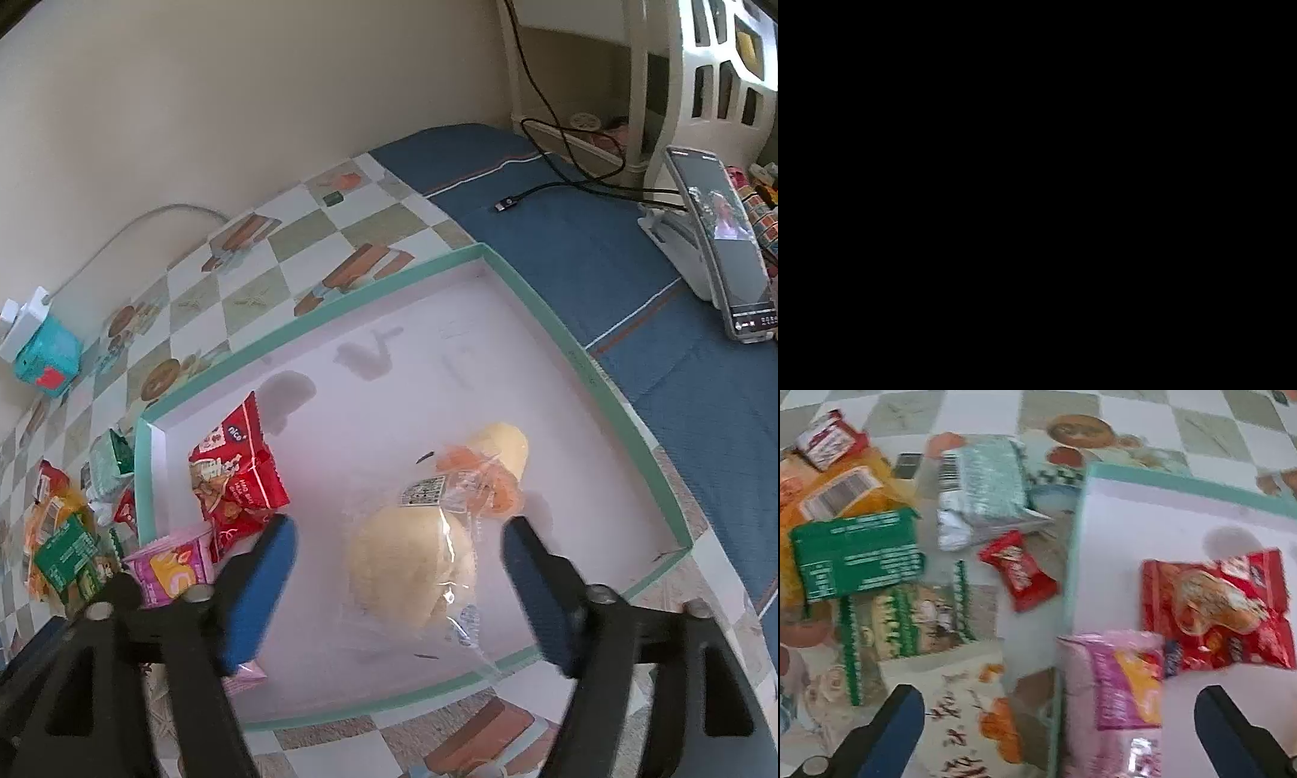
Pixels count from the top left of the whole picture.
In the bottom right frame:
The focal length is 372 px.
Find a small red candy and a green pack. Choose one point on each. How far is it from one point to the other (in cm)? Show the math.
Small red candy: pixel (1019, 569), depth ~ 20.3 cm
Green pack: pixel (856, 554), depth ~ 17.7 cm
Gap across the image ~ 8.7 cm
Depth gap = 20.3 - 17.7 = 2.6 cm
Total distance = sqrt(gap across the image**2 + depth gap**2) = sqrt(8.7**2 + 2.6**2) = 9.1 cm
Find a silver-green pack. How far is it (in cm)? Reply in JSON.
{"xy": [983, 487], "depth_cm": 20.8}
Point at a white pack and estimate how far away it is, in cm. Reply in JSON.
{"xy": [974, 742], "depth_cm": 15.8}
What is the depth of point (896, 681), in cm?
16.7
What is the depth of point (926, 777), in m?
0.168
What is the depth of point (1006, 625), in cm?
20.5
